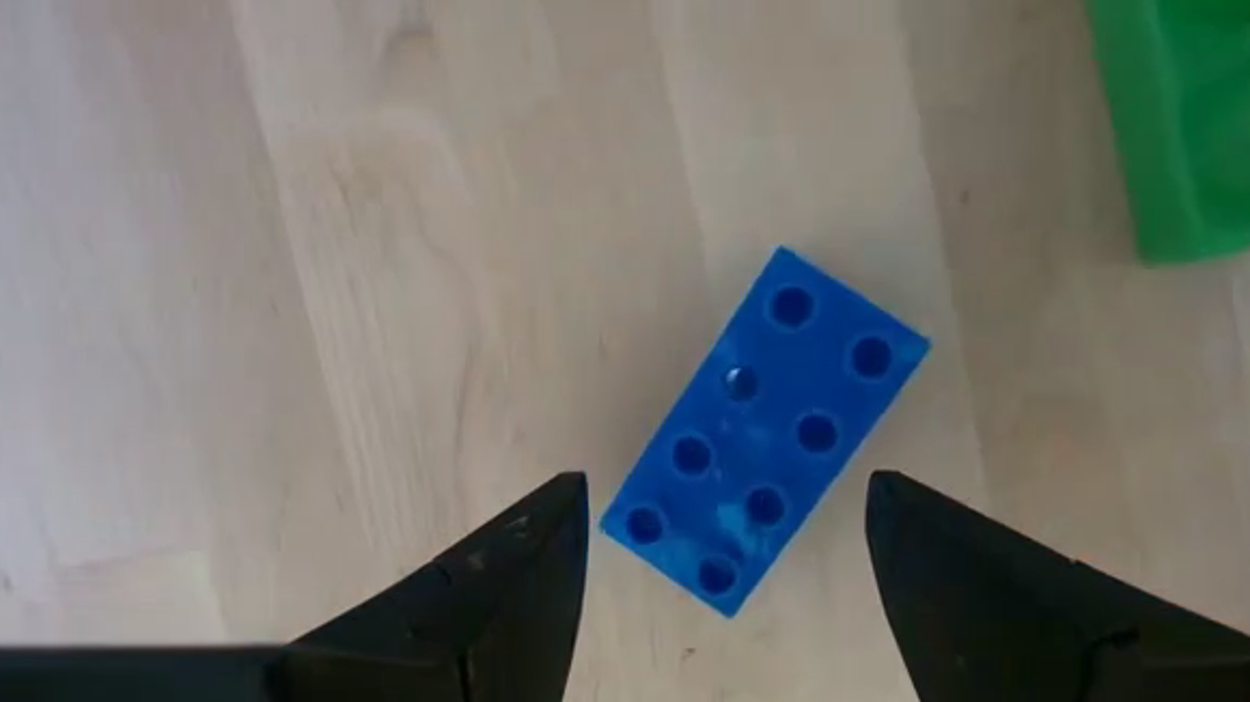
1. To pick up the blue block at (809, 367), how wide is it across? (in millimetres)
approx. 29 millimetres
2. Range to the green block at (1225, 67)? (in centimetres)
approx. 9.8 centimetres
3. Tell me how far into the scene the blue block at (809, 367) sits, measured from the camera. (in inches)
approx. 4.6 inches
